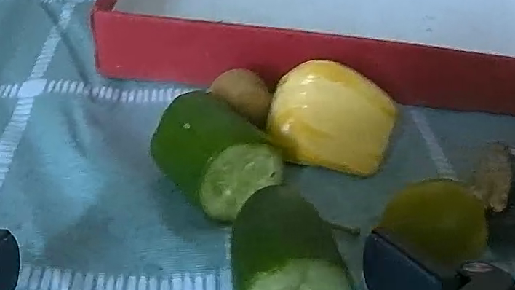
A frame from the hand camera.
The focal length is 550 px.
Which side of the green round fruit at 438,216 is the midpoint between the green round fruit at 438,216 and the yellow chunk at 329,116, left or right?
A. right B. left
B
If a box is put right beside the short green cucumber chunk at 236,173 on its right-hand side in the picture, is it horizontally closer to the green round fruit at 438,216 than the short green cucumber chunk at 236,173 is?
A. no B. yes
B
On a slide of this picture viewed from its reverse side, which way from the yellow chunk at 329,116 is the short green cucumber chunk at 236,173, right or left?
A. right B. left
A
